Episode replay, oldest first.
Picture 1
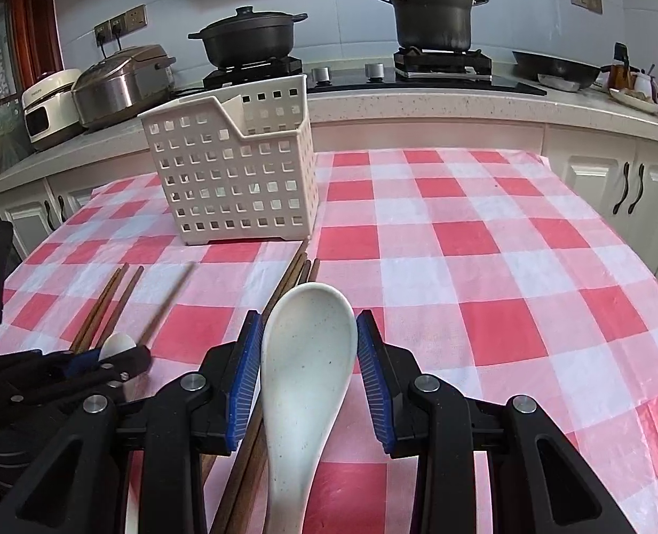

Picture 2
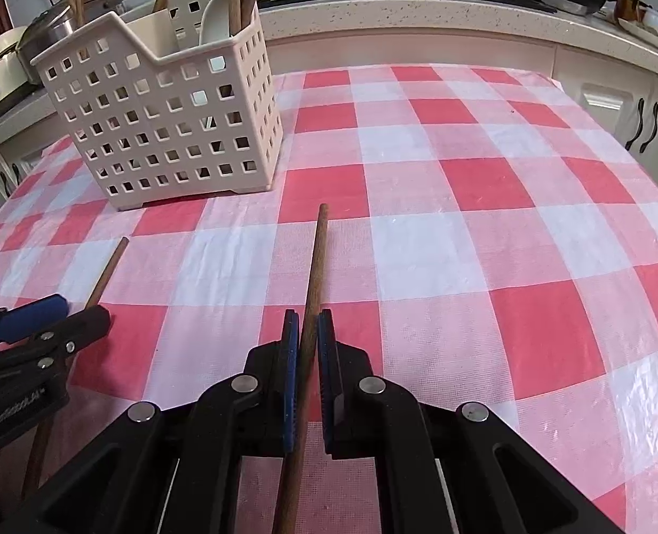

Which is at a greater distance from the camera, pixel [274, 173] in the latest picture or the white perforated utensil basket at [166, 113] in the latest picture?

Pixel [274, 173] in the latest picture is the more distant one.

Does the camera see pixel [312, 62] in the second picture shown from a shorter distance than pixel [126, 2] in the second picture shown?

Yep.

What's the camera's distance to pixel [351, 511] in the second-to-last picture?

Close to 12.6 cm.

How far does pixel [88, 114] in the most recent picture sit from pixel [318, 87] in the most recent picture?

Approximately 26.0 cm.

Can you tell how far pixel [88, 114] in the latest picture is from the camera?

Around 15.9 cm.

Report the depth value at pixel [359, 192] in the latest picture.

20.9 cm.

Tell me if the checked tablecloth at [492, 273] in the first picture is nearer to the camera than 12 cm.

Nope.

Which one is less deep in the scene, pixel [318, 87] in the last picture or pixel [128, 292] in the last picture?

The closer one is pixel [128, 292] in the last picture.

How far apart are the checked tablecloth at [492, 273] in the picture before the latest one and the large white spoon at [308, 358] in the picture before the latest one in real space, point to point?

Somewhere around 19.4 cm.

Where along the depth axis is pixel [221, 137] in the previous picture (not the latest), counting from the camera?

Close to 25.4 cm.

